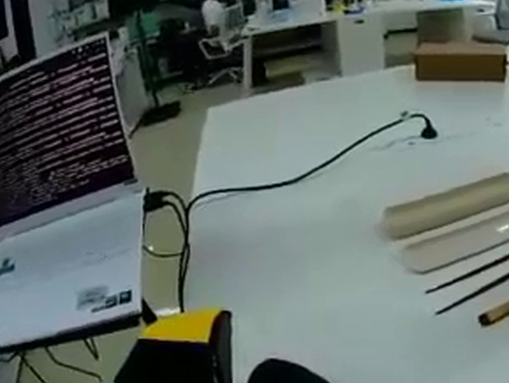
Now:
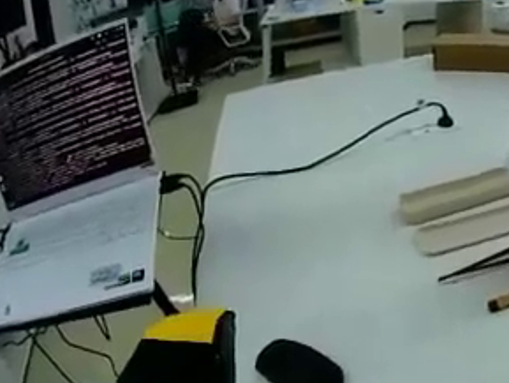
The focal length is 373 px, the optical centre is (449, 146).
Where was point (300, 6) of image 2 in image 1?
[280, 16]
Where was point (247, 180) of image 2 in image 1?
[231, 196]
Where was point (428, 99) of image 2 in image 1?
[412, 111]
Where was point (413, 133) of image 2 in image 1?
[396, 145]
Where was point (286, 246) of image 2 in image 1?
[272, 263]
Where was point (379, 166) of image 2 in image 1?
[364, 180]
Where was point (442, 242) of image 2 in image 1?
[430, 256]
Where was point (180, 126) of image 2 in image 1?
[162, 139]
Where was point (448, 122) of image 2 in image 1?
[431, 134]
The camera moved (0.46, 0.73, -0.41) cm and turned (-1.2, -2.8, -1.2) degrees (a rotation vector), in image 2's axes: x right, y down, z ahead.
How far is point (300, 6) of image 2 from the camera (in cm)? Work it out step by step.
In image 1: (280, 16)
Lens distortion: too large to triangulate
Depth ≈ 257.6 cm
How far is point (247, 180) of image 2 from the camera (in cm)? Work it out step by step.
In image 1: (231, 196)
Lens distortion: too large to triangulate
Depth ≈ 68.3 cm
